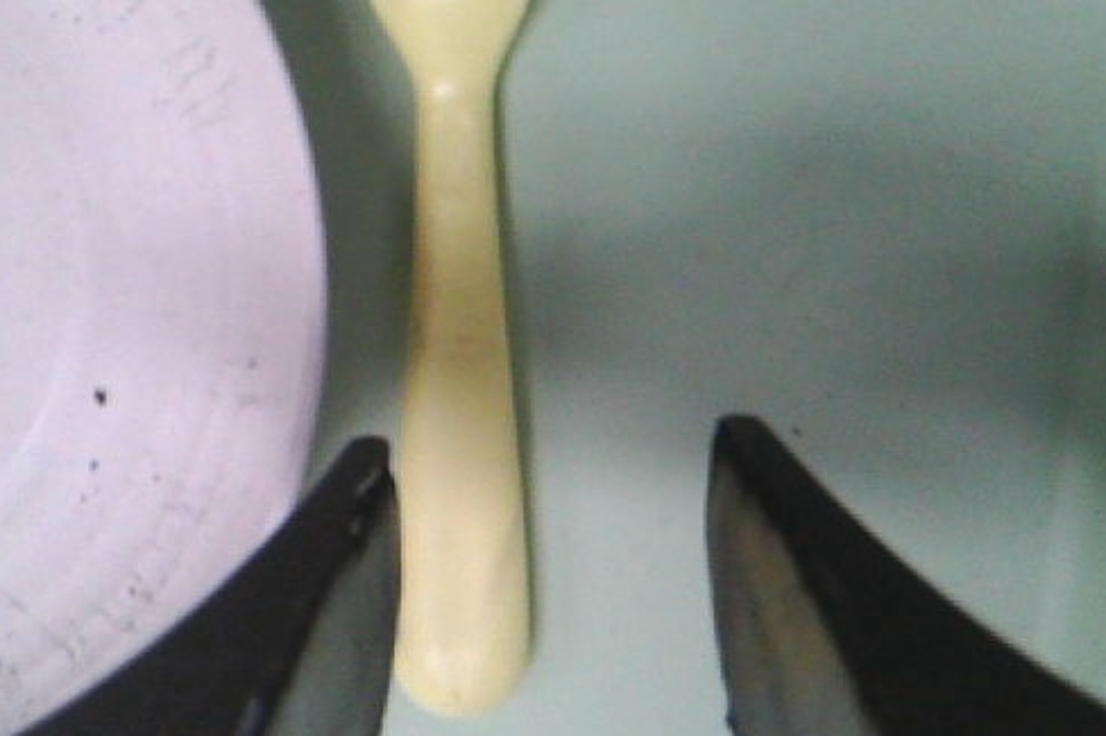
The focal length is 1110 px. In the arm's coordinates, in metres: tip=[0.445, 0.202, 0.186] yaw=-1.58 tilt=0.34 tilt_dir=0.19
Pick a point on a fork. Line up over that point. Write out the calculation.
Fork: pixel (456, 191)
Going straight down, the gripper lands at: (601, 396)
Offset right in the image ≈ -0.021 m
Offset up in the image ≈ 0.035 m
Image right, in the arm's axes = (cos(yaw), sin(yaw)) = (cos(-1.58), sin(-1.58)) = (-0.009, -1.000)
Image up, in the arm's axes = (-sin(yaw), cos(yaw)) = (1.000, -0.009)
Move = offset right * image right + offset up * image up = -0.021 * (-0.009, -1.000) + 0.035 * (1.000, -0.009) = (0.035, 0.021) m
New position = tip + move = (0.445, 0.202) + (0.035, 0.021) = (0.480, 0.223) m
Distance to move = sqrt(0.035^2 + 0.021^2) = 0.041 m
Lined up already (within 0.02 m)? 0.041 >= 0.02, so no
